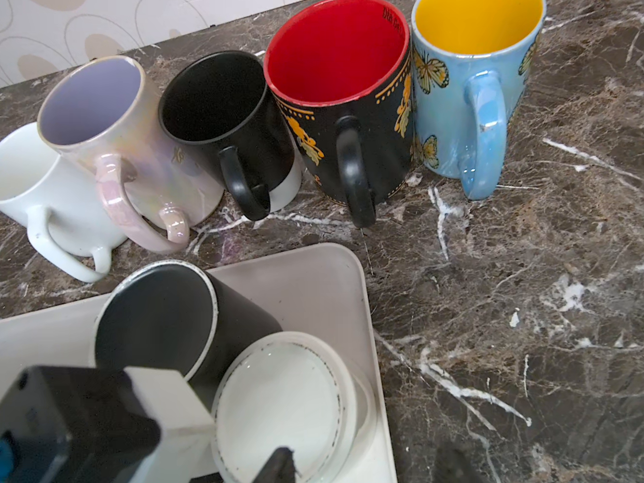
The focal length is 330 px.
The white mug at 49,196 lies to the gripper's left.
You point straight at the black mug at 218,113 after moving 12.6 centimeters left and 7.6 centimeters up.
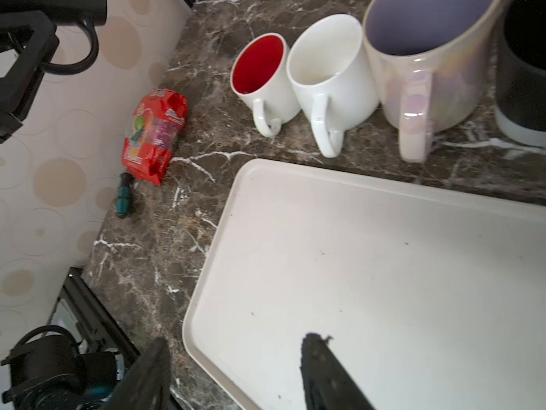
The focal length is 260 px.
The black mug at 539,70 lies to the gripper's right.
You point straight at the white mug at 266,96 after moving 4.2 centimeters right and 4.5 centimeters up.
